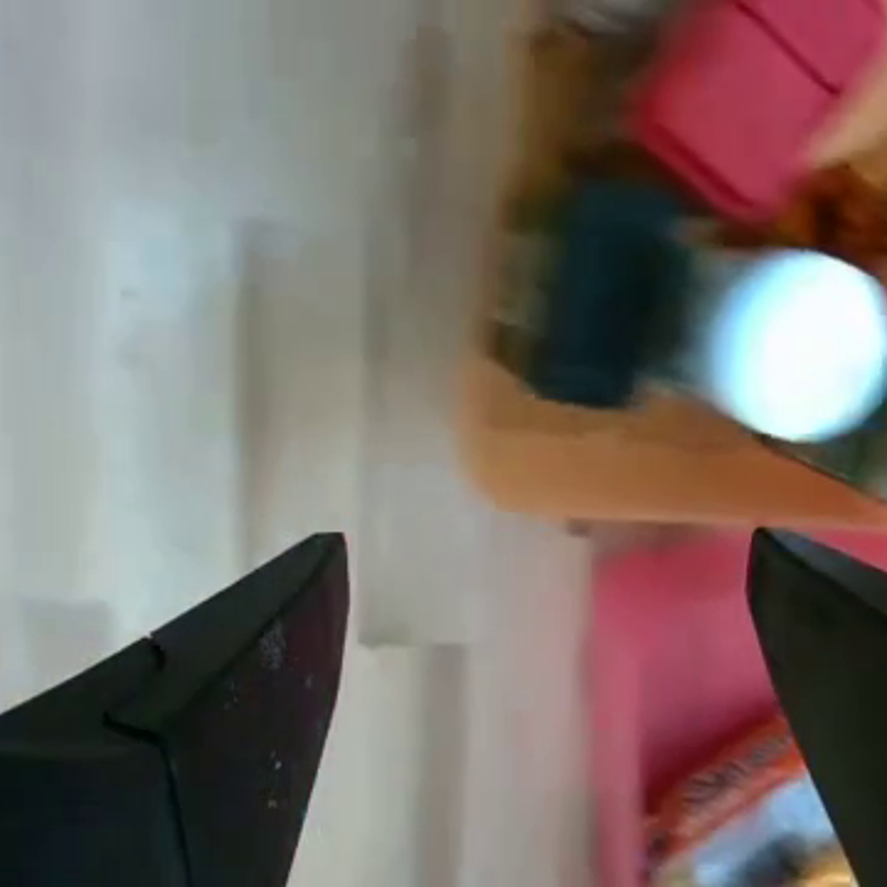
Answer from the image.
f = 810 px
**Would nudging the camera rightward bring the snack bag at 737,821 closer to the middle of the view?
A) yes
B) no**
A

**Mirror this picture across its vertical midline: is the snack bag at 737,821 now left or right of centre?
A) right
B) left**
B

